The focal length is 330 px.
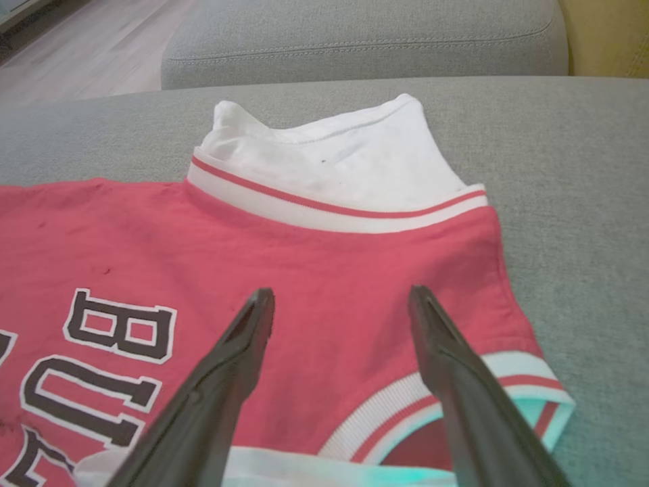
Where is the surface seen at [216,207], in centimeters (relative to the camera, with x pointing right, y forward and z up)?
(-5.6, 17.8, 1.8)

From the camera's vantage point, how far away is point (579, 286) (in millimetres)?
127

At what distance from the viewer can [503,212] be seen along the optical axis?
0.156m

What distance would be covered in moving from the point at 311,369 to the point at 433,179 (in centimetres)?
11.3

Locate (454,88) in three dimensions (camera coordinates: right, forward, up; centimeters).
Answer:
(9.5, 24.9, 11.3)

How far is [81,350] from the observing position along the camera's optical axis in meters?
0.147

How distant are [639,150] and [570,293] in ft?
0.357

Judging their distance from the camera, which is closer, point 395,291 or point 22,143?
point 395,291

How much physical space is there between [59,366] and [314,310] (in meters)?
0.114

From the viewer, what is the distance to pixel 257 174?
179 millimetres

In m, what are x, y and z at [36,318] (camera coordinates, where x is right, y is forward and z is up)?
(-0.144, 0.164, -0.037)

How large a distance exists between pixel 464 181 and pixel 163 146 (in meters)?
0.208

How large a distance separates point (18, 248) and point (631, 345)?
0.313 metres

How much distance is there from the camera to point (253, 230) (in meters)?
0.168

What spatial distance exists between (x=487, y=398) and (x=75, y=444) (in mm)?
145

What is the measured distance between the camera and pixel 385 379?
111 mm

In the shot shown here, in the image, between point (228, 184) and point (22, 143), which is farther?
point (22, 143)

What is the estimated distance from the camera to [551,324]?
0.120 meters

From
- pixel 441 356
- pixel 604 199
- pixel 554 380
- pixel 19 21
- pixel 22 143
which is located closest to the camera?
pixel 441 356

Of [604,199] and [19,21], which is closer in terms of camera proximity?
[604,199]

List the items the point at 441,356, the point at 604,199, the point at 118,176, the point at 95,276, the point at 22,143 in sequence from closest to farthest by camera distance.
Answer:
1. the point at 441,356
2. the point at 604,199
3. the point at 95,276
4. the point at 118,176
5. the point at 22,143

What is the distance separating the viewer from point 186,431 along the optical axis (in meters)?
0.060

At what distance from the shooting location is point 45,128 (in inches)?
12.99
